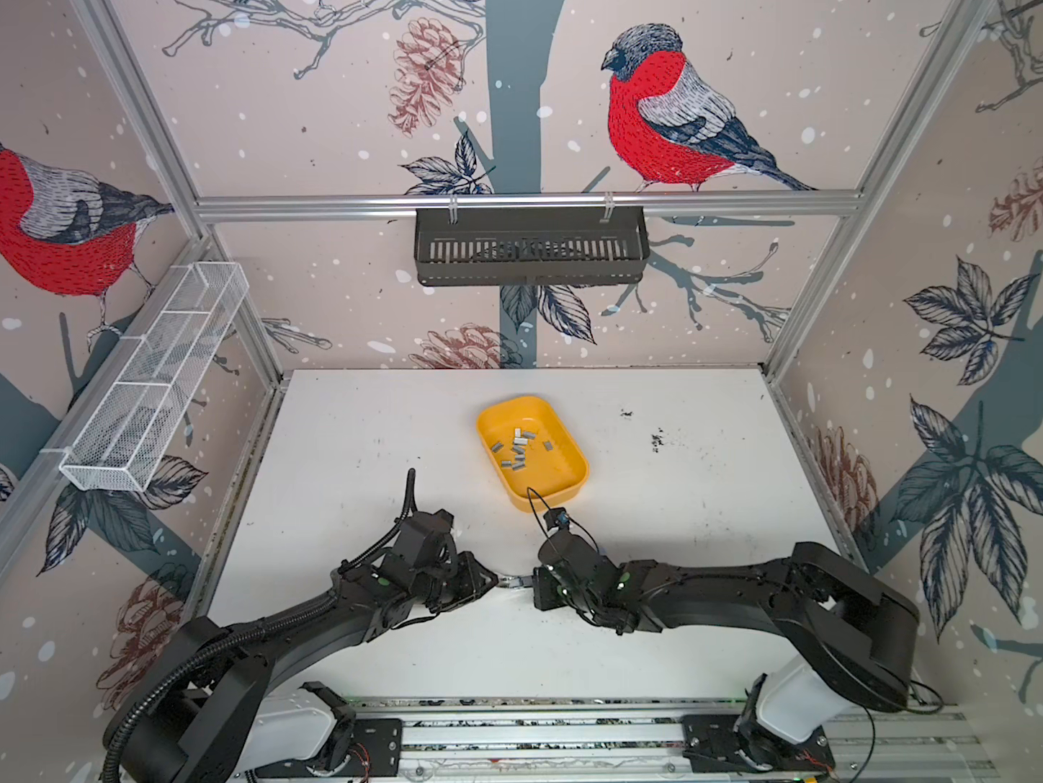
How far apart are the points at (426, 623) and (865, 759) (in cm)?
62.9
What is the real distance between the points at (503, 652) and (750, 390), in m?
0.817
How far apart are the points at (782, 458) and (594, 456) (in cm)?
38.6
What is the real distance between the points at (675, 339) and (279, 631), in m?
1.028
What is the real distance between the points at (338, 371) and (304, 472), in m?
0.294
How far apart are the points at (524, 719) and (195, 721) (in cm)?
50.5
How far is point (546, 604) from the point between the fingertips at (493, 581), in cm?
10.6
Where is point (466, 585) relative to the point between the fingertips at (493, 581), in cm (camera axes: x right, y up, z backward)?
-3.8, 2.4, 9.7
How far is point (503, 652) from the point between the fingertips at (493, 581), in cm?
11.2
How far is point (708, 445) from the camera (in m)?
1.091
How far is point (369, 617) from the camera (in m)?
0.599
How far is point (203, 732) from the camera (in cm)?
41.6
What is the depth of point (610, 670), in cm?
81.8
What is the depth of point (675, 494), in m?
1.019
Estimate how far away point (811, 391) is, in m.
1.124
